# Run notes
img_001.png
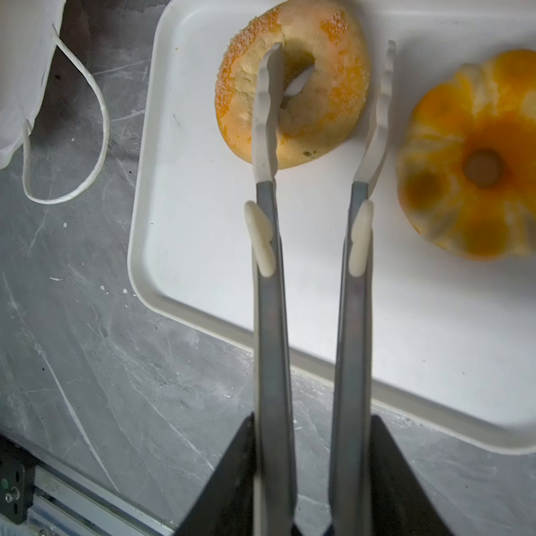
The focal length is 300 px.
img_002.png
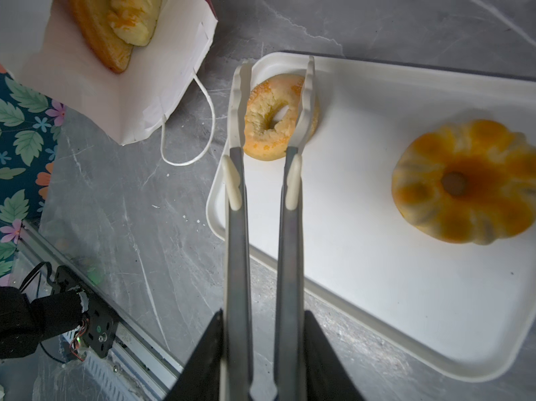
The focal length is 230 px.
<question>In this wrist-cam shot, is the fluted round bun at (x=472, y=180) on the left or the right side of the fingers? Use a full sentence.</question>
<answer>Aligning the TCP with the fluted round bun at (x=472, y=180) requires a shift to the right.</answer>
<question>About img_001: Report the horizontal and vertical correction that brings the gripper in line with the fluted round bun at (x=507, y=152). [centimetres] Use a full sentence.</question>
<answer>The alignment correction needed for the fluted round bun at (x=507, y=152) in the tool frame is 9.5 cm right and 6.5 cm up.</answer>
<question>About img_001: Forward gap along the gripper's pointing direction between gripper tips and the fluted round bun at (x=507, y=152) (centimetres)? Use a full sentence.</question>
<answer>The forward offset of the fluted round bun at (x=507, y=152) from the gripper's fingertips along the approach axis is 8.9 cm.</answer>
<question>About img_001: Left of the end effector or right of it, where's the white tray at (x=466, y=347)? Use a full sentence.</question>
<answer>The white tray at (x=466, y=347) lies to the gripper's right.</answer>
